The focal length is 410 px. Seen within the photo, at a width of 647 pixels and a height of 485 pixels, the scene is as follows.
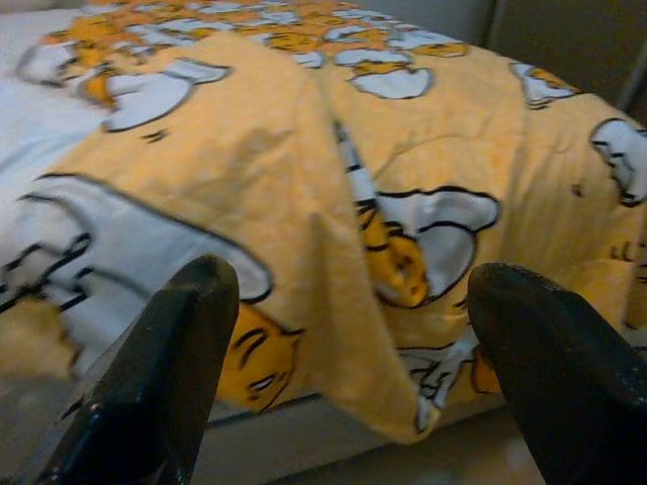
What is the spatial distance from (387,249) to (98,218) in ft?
0.916

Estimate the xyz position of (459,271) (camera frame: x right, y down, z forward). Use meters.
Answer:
(0.154, 0.034, 0.463)

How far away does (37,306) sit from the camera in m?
0.379

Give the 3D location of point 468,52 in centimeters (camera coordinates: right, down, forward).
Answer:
(28.0, -36.1, 78.5)

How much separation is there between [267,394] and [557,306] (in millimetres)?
383

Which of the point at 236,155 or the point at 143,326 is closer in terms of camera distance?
the point at 143,326

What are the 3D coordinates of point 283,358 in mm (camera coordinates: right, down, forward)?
(-38, 115, 406)

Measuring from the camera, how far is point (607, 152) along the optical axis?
1.700ft

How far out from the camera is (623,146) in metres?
0.526

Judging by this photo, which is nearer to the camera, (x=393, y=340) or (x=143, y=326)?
(x=143, y=326)

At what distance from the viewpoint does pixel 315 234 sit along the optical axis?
15.38 inches

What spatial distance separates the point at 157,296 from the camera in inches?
3.03

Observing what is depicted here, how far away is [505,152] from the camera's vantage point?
1.618 feet

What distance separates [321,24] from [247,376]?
0.922 meters

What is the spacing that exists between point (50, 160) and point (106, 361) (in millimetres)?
481

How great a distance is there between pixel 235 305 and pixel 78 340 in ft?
1.195

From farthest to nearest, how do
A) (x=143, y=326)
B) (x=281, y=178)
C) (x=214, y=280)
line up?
(x=281, y=178), (x=214, y=280), (x=143, y=326)

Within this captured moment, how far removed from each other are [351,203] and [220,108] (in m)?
0.192

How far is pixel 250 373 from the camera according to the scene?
0.396m

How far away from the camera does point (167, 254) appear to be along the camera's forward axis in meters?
0.394

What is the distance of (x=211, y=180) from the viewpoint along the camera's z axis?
15.84 inches

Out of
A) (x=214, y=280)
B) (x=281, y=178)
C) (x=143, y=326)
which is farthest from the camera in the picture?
(x=281, y=178)
